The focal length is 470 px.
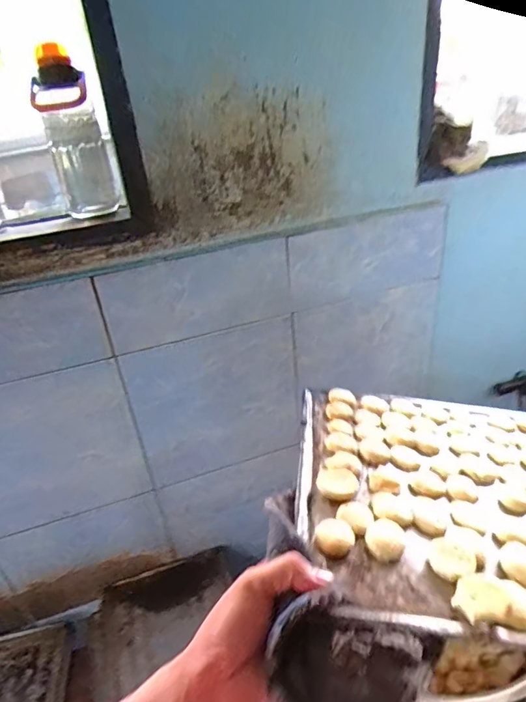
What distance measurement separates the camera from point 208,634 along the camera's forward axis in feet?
1.097

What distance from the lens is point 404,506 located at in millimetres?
432

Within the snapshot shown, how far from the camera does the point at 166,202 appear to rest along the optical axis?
918 millimetres

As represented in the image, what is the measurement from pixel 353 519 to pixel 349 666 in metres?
0.119

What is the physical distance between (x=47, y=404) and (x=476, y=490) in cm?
86.0

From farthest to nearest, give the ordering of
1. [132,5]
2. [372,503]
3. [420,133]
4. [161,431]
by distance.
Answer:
[161,431]
[420,133]
[132,5]
[372,503]

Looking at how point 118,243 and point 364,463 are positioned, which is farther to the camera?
point 118,243

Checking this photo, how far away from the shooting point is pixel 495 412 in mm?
610

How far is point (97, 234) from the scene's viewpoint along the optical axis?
90.6 centimetres

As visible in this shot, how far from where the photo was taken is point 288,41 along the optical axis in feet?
2.787

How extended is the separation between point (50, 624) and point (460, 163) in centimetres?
155.4

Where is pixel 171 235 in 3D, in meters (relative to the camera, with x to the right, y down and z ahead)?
(-0.186, -0.235, 0.952)

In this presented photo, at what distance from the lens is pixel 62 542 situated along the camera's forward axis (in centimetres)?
118.7

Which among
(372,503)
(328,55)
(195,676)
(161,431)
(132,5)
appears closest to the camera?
(195,676)

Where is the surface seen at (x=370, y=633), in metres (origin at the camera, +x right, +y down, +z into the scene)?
(0.075, 0.196, 0.325)

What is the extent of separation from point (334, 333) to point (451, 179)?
1.454 ft

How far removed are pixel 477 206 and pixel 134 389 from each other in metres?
0.925

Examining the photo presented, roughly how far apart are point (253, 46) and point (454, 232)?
2.049ft

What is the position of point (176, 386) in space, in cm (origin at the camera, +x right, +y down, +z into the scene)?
(-20.2, 8.3, 109.7)

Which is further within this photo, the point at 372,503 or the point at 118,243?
the point at 118,243

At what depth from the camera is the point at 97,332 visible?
960mm

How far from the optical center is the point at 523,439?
564 mm

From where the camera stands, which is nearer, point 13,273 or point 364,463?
point 364,463
